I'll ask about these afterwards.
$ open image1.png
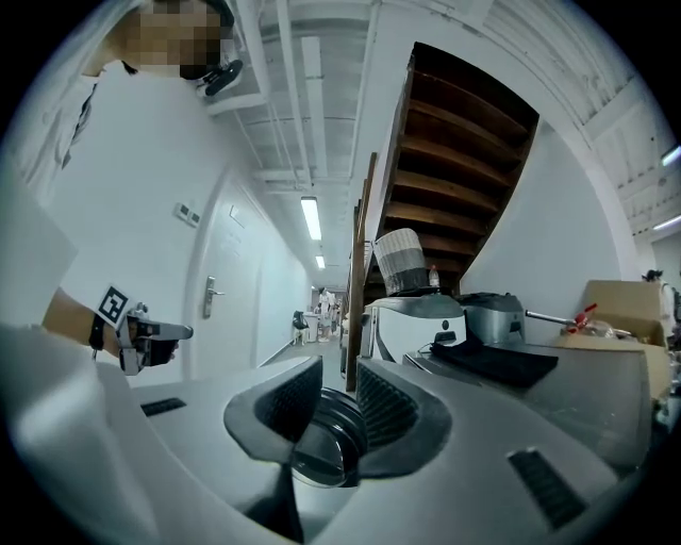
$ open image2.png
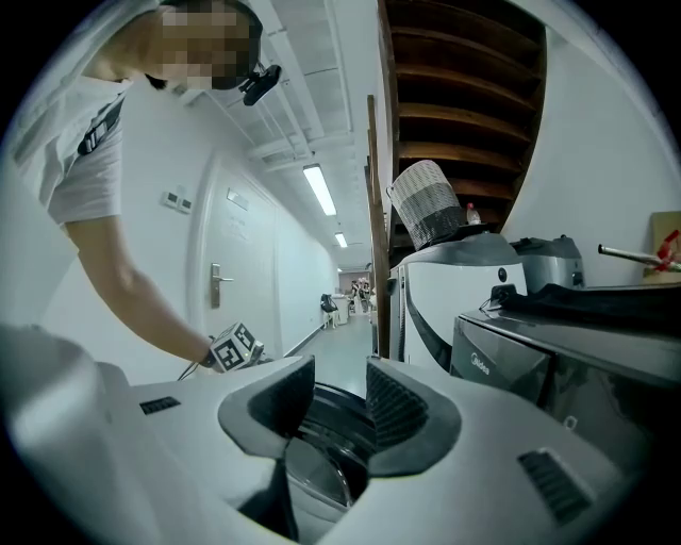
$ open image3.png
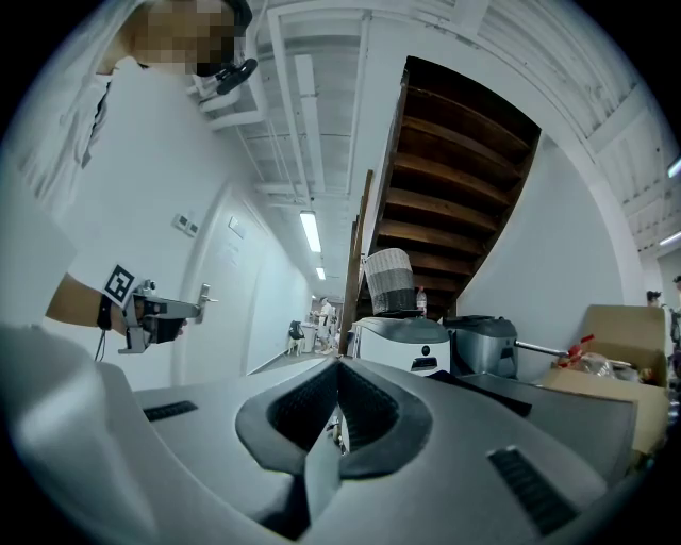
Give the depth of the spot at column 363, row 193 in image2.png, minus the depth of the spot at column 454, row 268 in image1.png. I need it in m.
0.8
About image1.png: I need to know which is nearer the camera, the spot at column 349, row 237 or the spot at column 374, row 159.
spot at column 374, row 159
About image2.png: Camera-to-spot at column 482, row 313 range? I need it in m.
0.2
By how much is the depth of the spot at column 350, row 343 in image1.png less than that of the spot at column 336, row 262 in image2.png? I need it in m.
2.4
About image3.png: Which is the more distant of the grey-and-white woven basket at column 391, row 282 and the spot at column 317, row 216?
spot at column 317, row 216
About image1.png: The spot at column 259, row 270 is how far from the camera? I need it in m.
2.0
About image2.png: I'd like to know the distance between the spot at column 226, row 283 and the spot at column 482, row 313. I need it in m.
1.5
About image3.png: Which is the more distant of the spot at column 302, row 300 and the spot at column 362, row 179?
spot at column 302, row 300
